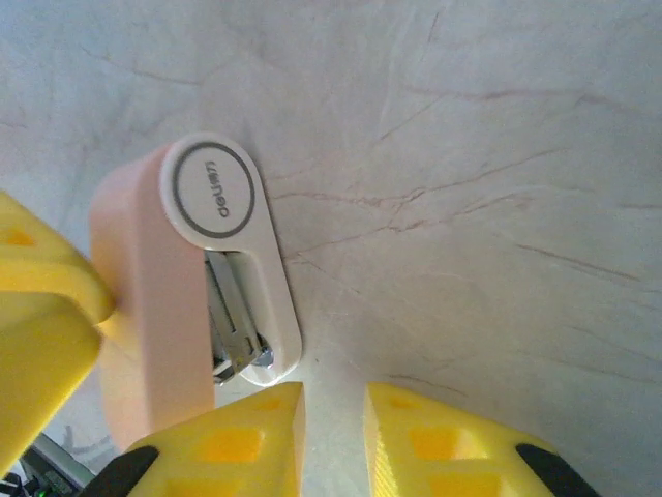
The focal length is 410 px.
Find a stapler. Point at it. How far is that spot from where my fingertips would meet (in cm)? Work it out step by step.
Where the fingertips would meet: pixel (332, 403), depth ≈ 9.3 cm
Stapler: pixel (187, 254), depth ≈ 8.5 cm
Ahead = object depth − fingertip depth = 8.5 − 9.3 = -0.8 cm
Right of the fingertips ≈ -3.0 cm
Down from the fingertips ≈ -3.4 cm
Straight-line distance = √(ahead² + right² + down²) = √((-0.8)² + (-3.0)² + (-3.4)²) = 4.6 cm
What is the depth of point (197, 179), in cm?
8.8
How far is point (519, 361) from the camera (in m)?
0.07
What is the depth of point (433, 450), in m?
0.07
